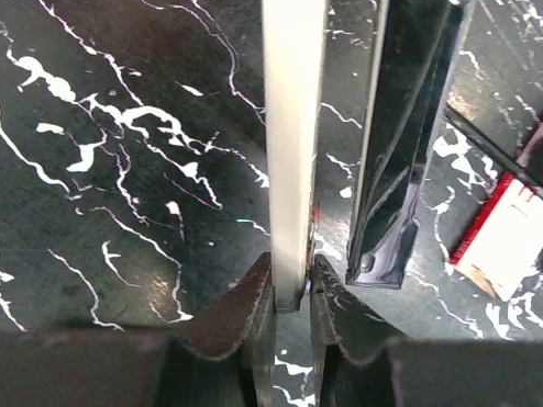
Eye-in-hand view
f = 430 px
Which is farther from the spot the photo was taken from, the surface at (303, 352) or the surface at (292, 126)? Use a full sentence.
When the surface at (303, 352) and the surface at (292, 126) are compared by camera distance, the farther is the surface at (303, 352).
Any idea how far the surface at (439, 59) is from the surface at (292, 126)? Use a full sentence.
The distance of the surface at (439, 59) from the surface at (292, 126) is about 3.6 cm.
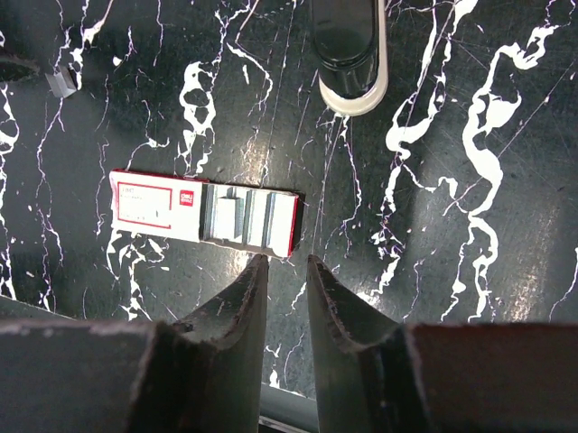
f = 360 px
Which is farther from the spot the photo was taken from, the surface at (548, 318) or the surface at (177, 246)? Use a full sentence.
When the surface at (548, 318) and the surface at (177, 246) are compared by camera distance, the farther is the surface at (177, 246).
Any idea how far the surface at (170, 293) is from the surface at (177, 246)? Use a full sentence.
The distance of the surface at (170, 293) from the surface at (177, 246) is about 3.6 cm.
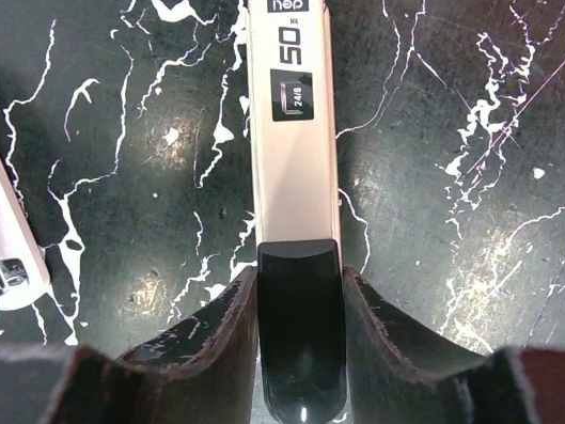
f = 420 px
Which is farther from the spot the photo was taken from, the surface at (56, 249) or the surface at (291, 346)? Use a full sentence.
When the surface at (56, 249) and the surface at (291, 346) are compared by camera distance, the farther is the surface at (56, 249).
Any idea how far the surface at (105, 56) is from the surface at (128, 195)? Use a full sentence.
The distance of the surface at (105, 56) from the surface at (128, 195) is about 5.7 cm.
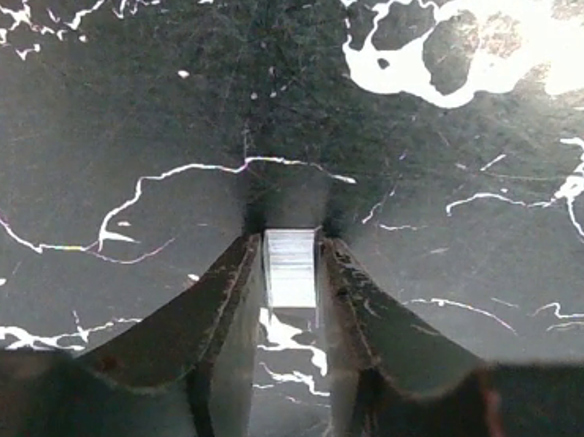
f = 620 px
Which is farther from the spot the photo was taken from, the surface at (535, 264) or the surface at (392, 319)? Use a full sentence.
When the surface at (535, 264) and the surface at (392, 319) are compared by camera distance, the farther is the surface at (535, 264).
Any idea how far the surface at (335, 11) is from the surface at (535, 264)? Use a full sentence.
The distance of the surface at (335, 11) from the surface at (535, 264) is about 7.9 cm.
